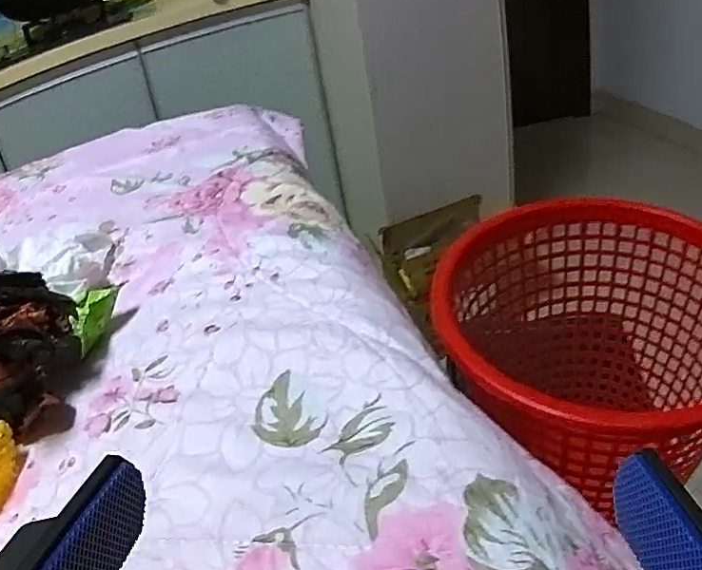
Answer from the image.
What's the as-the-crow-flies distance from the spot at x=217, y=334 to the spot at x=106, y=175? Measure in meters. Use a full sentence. Measured point to point, the spot at x=217, y=334 and the spot at x=106, y=175 are 0.319 m apart.
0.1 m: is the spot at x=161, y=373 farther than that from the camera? yes
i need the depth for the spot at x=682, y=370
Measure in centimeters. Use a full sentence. From where the picture was taken, the spot at x=682, y=370 is about 37.6 cm away.
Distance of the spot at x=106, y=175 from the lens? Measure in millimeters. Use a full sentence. From where the picture was taken, the spot at x=106, y=175 is about 526 mm away.
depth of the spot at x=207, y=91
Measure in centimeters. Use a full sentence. From where the picture was taken, the spot at x=207, y=91 is about 121.9 cm away.
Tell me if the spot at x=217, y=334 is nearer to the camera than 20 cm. no
